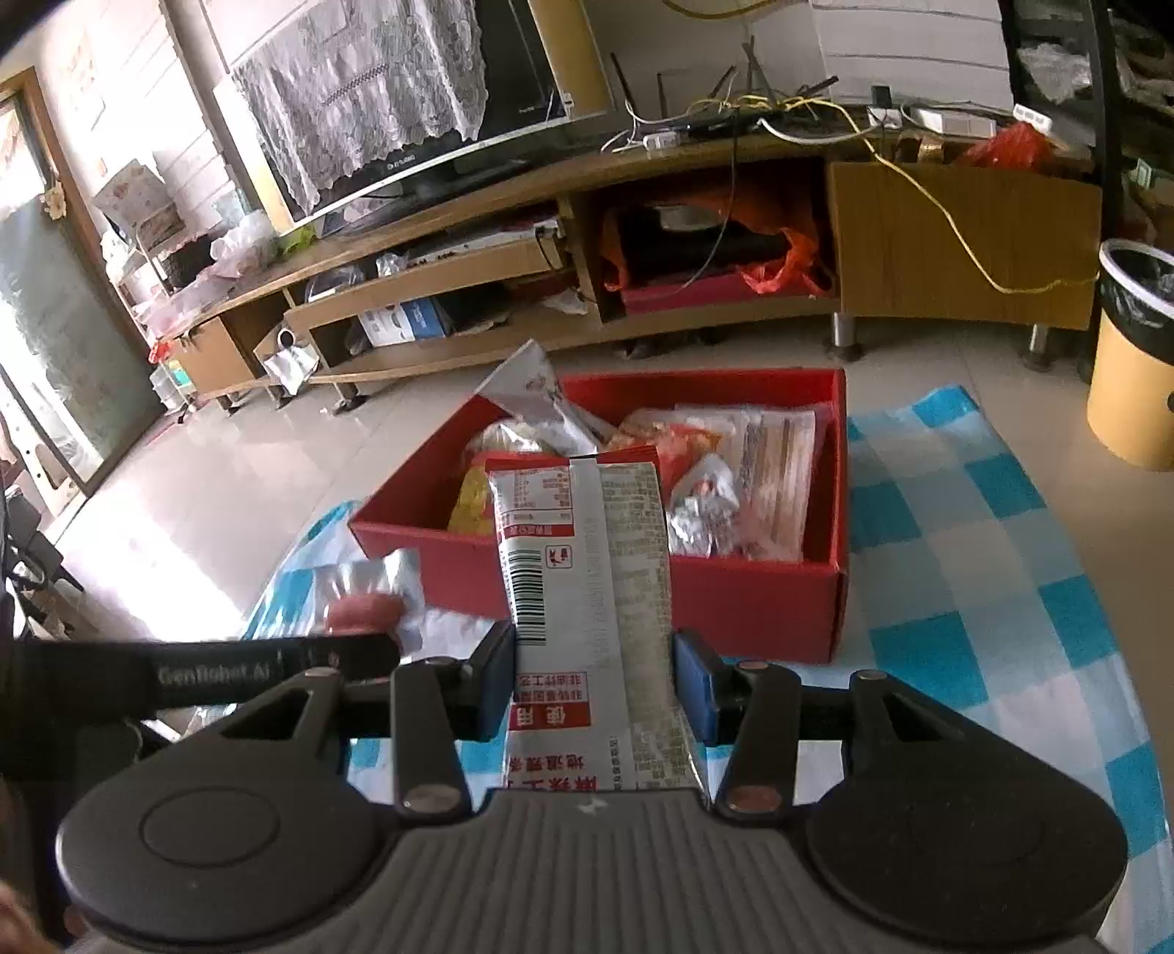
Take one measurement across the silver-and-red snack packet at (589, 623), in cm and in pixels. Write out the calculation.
Real span ≈ 3.9 cm
Edges: (516, 627), (670, 620)
Span in pixels = √((670 − 516)² + (627 − 620)²) = 154 px
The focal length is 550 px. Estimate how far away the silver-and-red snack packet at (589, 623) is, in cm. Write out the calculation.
Depth = focal length × real span ÷ span in pixels = 550 × 3.9 ÷ 154 = 13.9 cm
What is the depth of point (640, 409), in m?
0.368
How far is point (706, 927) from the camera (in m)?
0.037
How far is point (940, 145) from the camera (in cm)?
48.4
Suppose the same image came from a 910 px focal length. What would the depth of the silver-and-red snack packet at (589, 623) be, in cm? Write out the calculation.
Depth = focal length × real span ÷ span in pixels = 910 × 3.9 ÷ 154 = 23.0 cm
